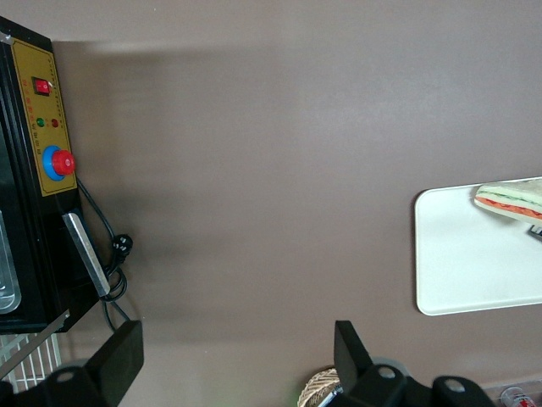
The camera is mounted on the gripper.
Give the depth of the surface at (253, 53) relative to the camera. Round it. 56 cm
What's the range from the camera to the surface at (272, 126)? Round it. 58 cm
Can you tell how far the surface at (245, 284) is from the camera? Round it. 64 cm
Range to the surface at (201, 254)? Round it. 62 cm
